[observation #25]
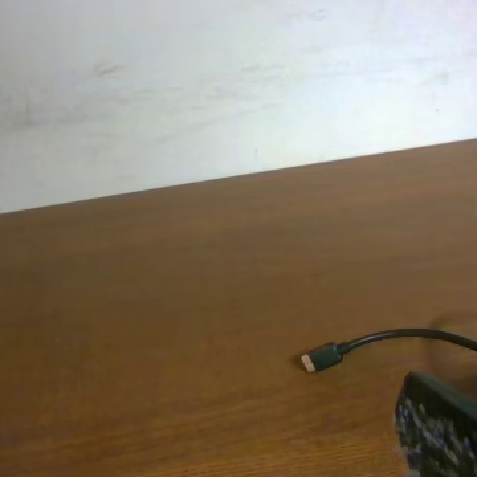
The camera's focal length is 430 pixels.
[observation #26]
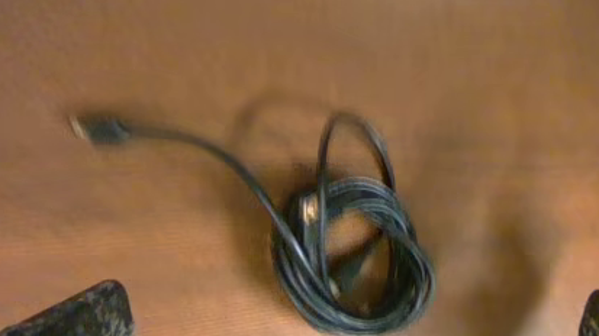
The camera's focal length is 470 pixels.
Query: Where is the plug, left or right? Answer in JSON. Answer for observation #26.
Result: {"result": "left"}
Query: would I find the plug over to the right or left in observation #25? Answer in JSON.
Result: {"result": "right"}
